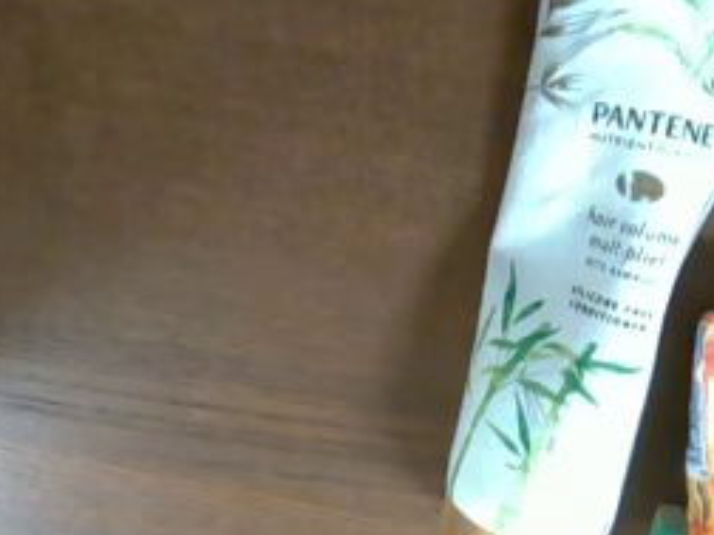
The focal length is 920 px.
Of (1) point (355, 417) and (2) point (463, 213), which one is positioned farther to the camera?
(1) point (355, 417)

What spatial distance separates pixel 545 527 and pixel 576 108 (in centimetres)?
11.4

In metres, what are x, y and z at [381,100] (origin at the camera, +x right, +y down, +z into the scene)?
(0.007, -0.050, 0.272)

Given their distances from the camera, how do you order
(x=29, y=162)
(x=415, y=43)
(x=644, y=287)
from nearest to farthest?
(x=644, y=287), (x=415, y=43), (x=29, y=162)

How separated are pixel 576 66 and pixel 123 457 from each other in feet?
0.65

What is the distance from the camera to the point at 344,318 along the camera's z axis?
11.60 inches

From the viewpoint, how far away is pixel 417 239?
0.28 m

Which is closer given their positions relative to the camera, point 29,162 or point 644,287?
point 644,287

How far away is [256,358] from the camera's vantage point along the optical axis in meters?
0.30

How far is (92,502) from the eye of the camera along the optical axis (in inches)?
12.84

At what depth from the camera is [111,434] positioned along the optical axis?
1.041 ft

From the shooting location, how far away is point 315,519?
1.042ft

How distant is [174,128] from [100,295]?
0.204 ft

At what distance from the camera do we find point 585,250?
0.24m

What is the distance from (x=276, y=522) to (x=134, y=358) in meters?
0.07

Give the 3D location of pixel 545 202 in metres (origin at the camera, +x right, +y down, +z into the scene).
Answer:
(0.051, -0.018, 0.250)

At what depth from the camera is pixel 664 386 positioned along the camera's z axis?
0.29m

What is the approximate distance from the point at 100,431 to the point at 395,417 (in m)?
0.10

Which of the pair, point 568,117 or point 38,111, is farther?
point 38,111

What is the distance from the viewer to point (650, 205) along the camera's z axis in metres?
0.23

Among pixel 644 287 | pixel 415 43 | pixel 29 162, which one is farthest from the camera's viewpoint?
pixel 29 162

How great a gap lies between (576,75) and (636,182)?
0.03 m

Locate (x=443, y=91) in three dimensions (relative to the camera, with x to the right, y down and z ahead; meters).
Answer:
(0.025, -0.052, 0.269)
